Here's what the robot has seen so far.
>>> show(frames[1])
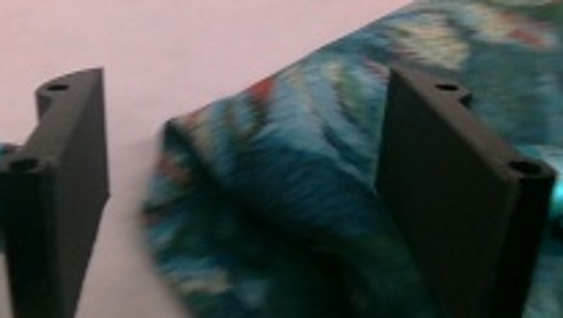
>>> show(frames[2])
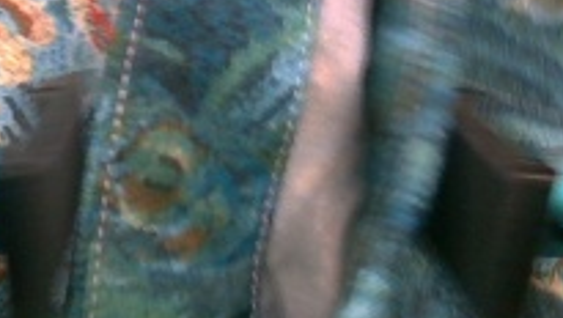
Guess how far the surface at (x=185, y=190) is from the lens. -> The camera is 3.8 inches from the surface at (x=185, y=190).
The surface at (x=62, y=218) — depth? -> The depth is 3.0 inches.
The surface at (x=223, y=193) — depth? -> About 3.9 inches.
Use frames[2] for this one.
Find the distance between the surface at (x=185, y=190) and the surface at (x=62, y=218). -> Roughly 0.9 inches in a straight line.
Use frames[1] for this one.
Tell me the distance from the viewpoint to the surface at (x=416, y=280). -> The surface at (x=416, y=280) sits about 4.0 inches away.
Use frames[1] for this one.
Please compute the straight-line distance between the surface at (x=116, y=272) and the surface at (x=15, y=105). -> Estimated: 1.7 inches.
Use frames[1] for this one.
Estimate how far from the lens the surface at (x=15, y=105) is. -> 4.9 inches from the camera.
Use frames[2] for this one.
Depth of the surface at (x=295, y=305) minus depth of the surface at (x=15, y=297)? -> It's 0.8 inches deeper.
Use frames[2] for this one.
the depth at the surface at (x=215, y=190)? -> 3.9 inches or so.
